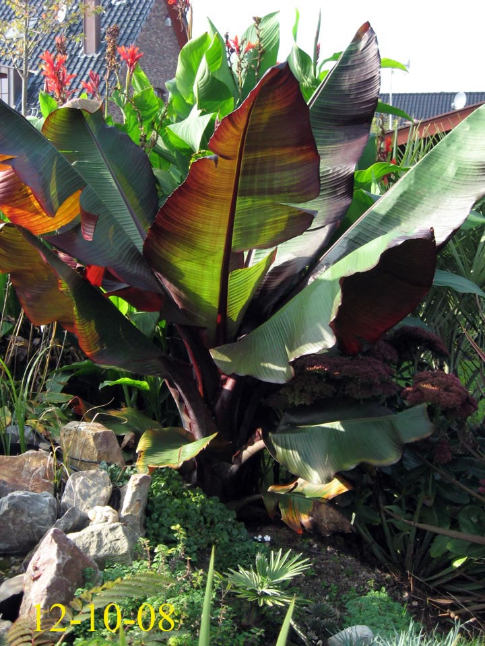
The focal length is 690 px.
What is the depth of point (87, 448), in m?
3.172
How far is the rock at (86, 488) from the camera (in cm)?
290.8
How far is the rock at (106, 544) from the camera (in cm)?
257.2
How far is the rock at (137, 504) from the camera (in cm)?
282.2
